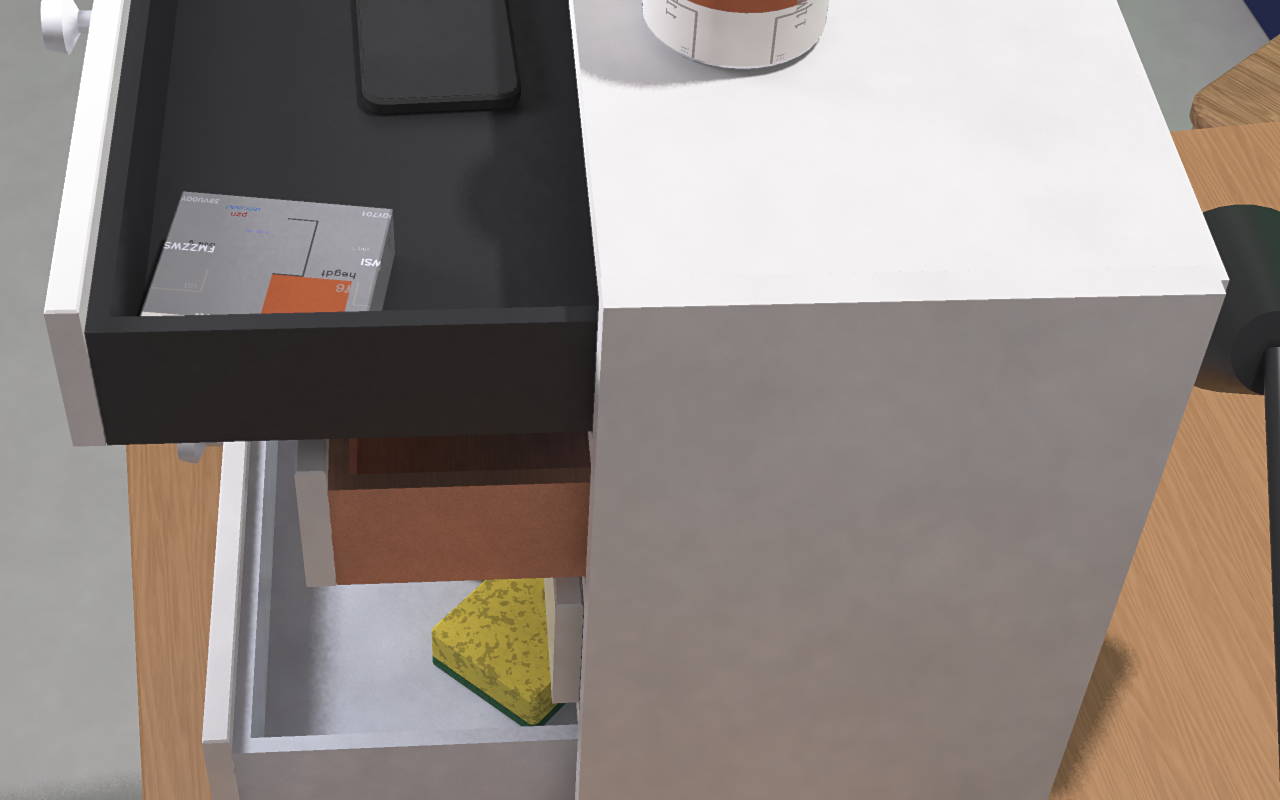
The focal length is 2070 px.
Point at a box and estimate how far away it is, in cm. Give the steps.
Position in the image: (271, 257)
Edges: (161, 254), (394, 254)
Size in the image = 394 − 161 = 233 px
Real size ≈ 9.1 cm
Depth = focal length × real size ÷ size in the image = 2070 × 9.1 ÷ 233 = 80.8 cm
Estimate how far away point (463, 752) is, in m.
0.95
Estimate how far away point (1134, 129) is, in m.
0.80
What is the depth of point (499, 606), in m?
1.03
